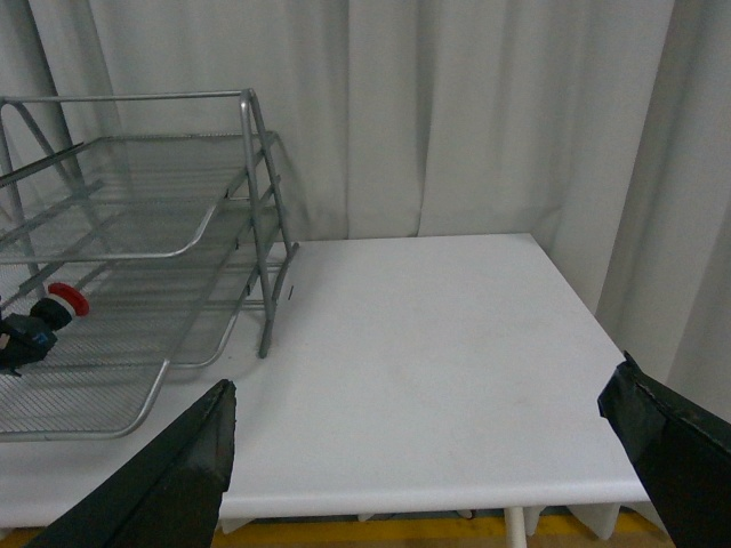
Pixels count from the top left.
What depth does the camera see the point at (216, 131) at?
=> 63.6cm
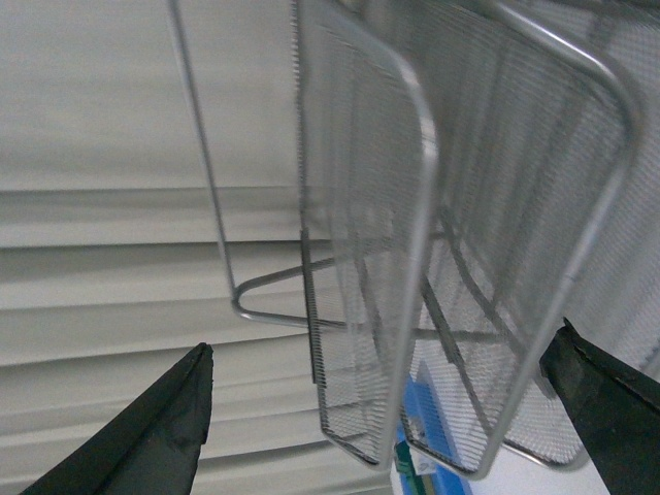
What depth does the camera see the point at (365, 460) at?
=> 24.7cm
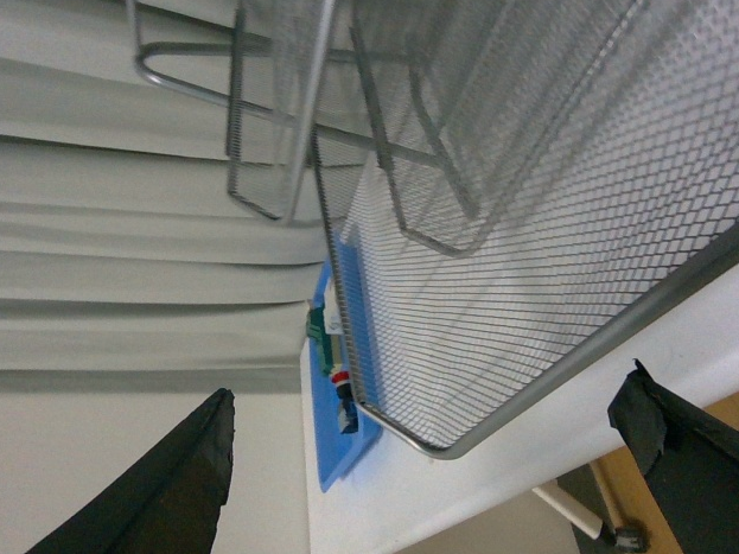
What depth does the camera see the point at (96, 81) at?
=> 49.1cm
